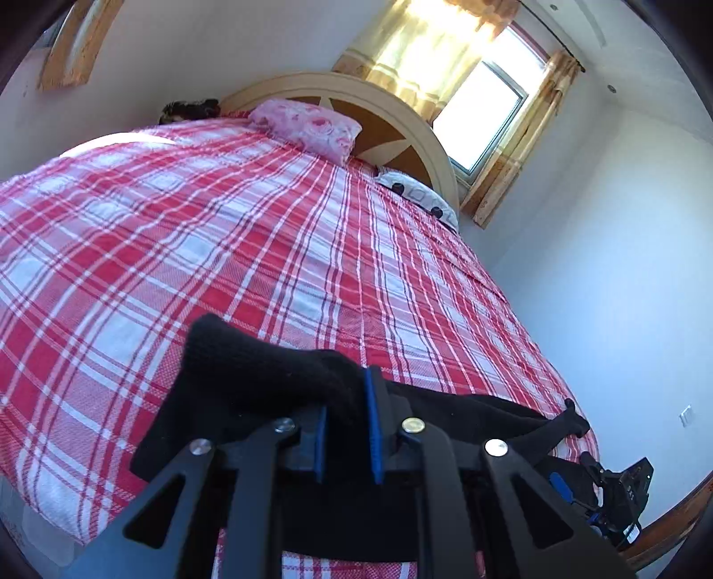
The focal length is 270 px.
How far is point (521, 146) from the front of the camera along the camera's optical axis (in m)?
1.41

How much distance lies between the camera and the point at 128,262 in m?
0.23

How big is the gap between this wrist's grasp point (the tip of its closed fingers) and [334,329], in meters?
0.21

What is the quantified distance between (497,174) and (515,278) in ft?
2.71

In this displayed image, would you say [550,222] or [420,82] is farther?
[550,222]

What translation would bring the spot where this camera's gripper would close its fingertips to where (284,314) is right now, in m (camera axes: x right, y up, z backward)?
(-0.075, 0.023, -0.183)

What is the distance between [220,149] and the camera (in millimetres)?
640

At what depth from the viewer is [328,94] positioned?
131.0cm

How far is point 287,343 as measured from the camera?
0.28m

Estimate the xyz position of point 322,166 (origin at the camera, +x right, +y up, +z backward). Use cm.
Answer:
(-10.4, 55.7, -100.5)

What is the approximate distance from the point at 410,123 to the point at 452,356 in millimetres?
1621

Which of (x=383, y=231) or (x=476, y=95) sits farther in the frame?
(x=476, y=95)

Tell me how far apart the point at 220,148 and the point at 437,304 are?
0.74 m

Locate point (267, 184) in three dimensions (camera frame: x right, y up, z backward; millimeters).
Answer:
(-188, 280, -576)

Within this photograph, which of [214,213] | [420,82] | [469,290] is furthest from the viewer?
[420,82]

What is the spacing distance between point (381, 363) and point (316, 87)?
170.7cm

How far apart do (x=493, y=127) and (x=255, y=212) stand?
6.517 ft

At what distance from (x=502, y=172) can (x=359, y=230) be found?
1589 millimetres

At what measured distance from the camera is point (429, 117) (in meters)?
1.44

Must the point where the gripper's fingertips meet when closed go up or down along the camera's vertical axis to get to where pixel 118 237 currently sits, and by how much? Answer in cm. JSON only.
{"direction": "up", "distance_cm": 11.5}

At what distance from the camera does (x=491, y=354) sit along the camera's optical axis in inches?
19.84

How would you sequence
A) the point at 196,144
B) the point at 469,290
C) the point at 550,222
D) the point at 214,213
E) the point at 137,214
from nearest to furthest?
the point at 137,214
the point at 214,213
the point at 196,144
the point at 469,290
the point at 550,222

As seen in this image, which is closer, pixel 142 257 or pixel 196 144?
pixel 142 257

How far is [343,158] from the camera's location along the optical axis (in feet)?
3.77

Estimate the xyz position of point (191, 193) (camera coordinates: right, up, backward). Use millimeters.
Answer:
(-269, 190, -388)

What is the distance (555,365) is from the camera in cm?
133.3

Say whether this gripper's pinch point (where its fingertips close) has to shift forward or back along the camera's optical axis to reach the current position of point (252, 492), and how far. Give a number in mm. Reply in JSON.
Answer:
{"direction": "back", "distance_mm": 78}
